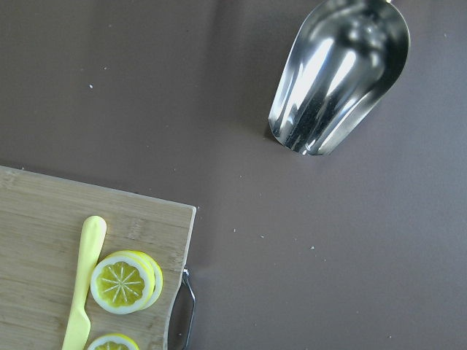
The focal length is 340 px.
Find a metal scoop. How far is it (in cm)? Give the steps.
Location: (347, 56)
Edges: (289, 53), (384, 93)
Apparent size = sqrt((384 - 289)^2 + (93 - 53)^2) = 103 px
Real size: about 9.3 cm
Distance = focal length * real size / apparent size = 340 * 9.3 / 103 = 30.7 cm
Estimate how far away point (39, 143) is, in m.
0.348
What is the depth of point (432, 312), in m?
0.343
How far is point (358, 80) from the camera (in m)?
0.310
